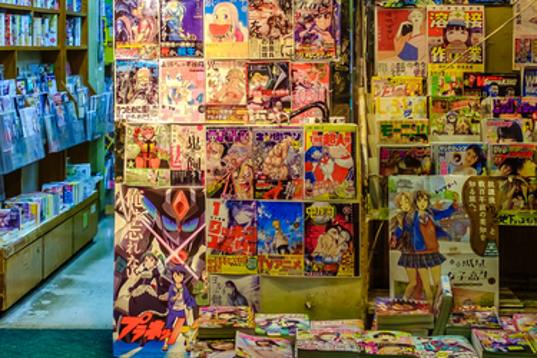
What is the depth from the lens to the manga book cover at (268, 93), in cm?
462.9
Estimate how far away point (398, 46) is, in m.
4.520
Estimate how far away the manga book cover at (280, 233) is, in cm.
445.7
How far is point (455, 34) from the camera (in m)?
4.500
